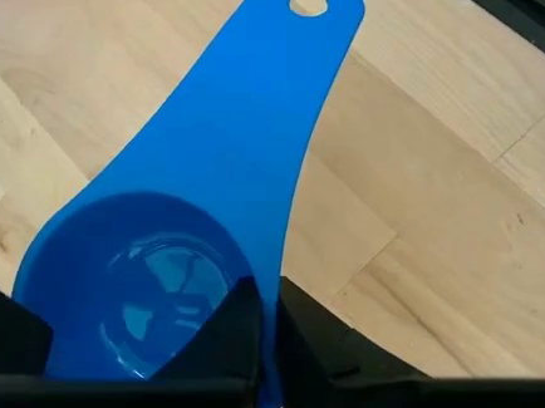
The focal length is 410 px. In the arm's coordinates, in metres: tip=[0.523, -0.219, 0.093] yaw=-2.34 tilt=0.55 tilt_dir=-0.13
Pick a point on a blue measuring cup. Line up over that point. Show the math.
Blue measuring cup: pixel (151, 276)
Where the gripper would land: (314, 285)
Error right in the image ≈ -0.037 m
Error up in the image ≈ 0.006 m
Image right, in the arm's axes = (cos(yaw), sin(yaw)) = (cos(-2.34), sin(-2.34)) = (-0.696, -0.718)
Image up, in the arm's axes = (-sin(yaw), cos(yaw)) = (0.718, -0.696)
Move = error right × image right + error up × image up = -0.037 × (-0.696, -0.718) + 0.006 × (0.718, -0.696) = (0.030, 0.022) m
Target = tip + move = (0.523, -0.219) + (0.030, 0.022) = (0.553, -0.197) m
Length of the move = √(0.030² + 0.022²) = 0.037 m
Already lined up (within 0.02 m)? 0.037 ≥ 0.02, so no
